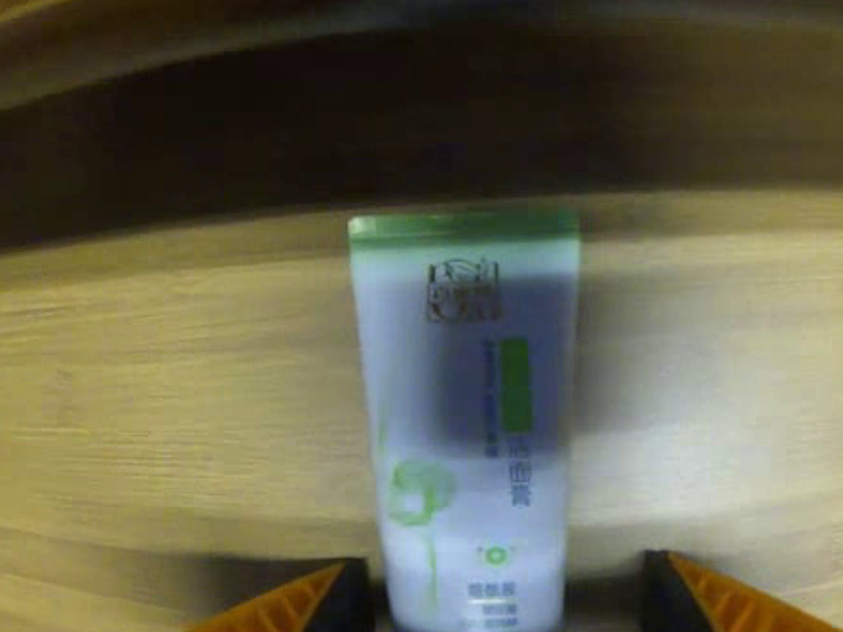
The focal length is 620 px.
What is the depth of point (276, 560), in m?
0.143
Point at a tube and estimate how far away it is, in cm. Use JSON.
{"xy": [468, 416], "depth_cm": 11.3}
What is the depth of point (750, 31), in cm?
14.8
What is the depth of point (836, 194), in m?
0.146
